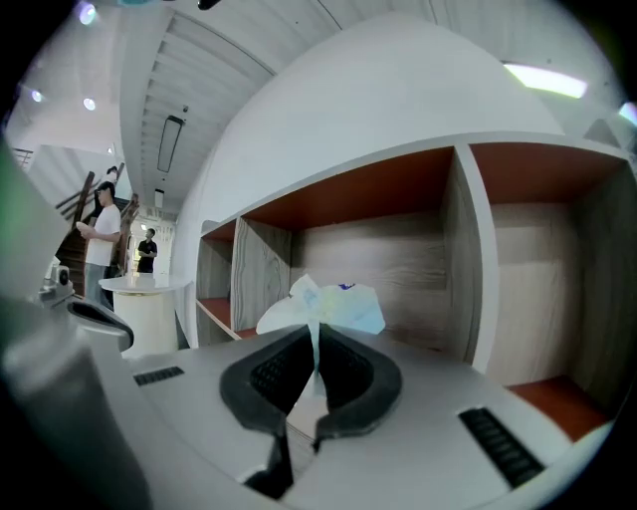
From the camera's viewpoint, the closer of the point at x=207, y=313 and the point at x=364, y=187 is the point at x=364, y=187.
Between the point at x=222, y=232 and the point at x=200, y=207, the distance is 119 cm.
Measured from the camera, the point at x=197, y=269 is 41 cm away.
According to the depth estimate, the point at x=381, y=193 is 16 cm from the camera.
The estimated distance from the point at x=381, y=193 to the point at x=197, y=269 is 55 cm.
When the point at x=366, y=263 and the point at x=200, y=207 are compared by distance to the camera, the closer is the point at x=366, y=263.
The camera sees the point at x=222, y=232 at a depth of 37 cm.
